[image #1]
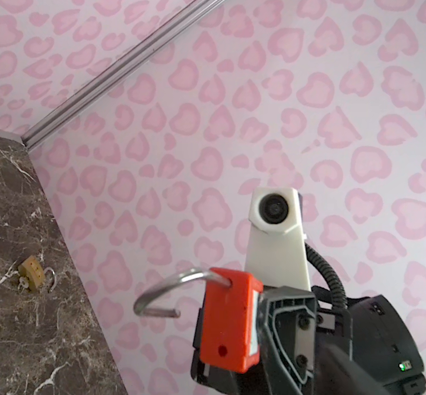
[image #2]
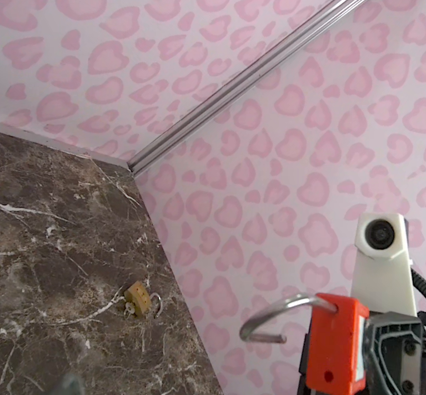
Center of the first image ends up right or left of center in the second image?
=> Right.
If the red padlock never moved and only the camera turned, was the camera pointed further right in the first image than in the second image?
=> Yes.
